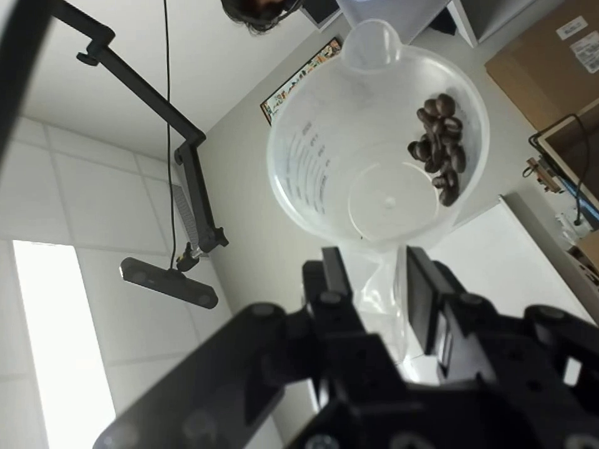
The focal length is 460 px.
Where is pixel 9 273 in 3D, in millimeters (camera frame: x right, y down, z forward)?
(-1401, 237, 2172)

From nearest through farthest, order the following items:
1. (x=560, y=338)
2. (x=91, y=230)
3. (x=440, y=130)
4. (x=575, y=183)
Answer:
1. (x=560, y=338)
2. (x=440, y=130)
3. (x=575, y=183)
4. (x=91, y=230)

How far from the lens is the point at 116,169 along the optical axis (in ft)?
10.725

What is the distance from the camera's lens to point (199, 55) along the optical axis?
3202 millimetres

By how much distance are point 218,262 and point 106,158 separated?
1.175m

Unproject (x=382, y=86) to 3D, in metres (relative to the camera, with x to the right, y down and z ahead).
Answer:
(0.035, -0.058, 0.193)

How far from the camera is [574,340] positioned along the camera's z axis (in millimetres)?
111

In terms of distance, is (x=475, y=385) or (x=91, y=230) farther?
(x=91, y=230)

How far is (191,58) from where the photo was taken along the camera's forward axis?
125.76 inches

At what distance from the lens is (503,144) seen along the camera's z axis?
2.223 meters

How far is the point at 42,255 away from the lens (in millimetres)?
2370

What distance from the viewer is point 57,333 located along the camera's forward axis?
2.207 meters

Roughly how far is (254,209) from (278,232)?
1.020 ft

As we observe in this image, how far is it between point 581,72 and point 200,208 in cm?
185.5

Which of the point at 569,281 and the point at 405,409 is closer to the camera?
the point at 405,409

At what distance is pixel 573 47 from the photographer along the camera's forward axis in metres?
1.952

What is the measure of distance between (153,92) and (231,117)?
305.1cm

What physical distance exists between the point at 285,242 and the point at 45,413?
1847 millimetres

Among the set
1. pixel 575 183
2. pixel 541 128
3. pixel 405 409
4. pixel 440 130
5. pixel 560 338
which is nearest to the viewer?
pixel 405 409

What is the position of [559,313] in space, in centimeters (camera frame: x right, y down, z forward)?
(6.7, 2.3, 12.1)

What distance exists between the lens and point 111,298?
8.567ft

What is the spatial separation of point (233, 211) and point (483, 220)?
2.043 metres

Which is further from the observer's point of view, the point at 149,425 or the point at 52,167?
the point at 52,167
